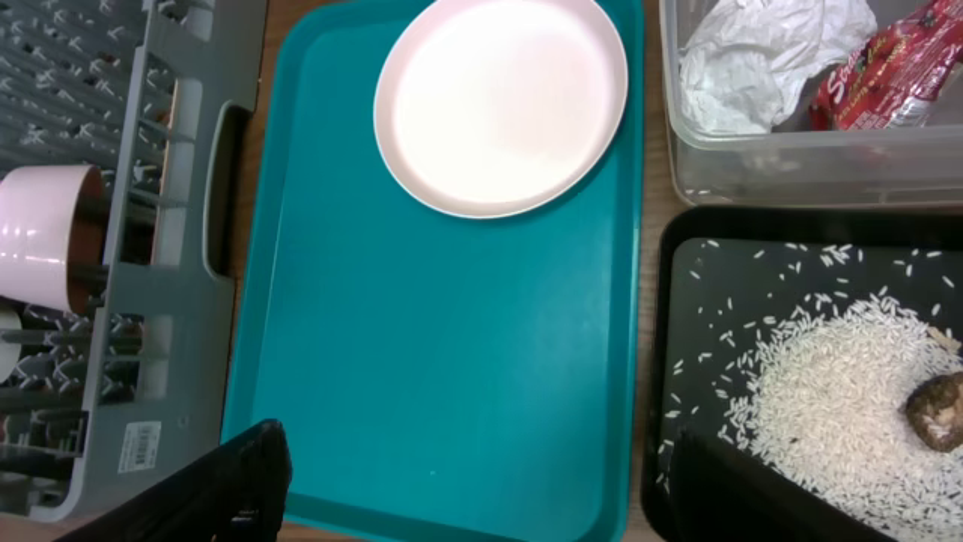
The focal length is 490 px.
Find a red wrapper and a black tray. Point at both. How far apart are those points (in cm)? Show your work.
Red wrapper: at (880, 89), depth ≈ 28.0 cm
Black tray: at (874, 231), depth ≈ 27.7 cm
Difference in the image plane ≈ 8.2 cm
Depth difference = 28.0 - 27.7 = 0.3 cm
Straight-line distance = √(difference in the image plane² + depth difference²) = √(8.2² + 0.3²) = 8.2 cm
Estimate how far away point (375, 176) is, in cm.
39.0
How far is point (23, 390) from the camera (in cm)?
43.1
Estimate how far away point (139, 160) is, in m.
0.34
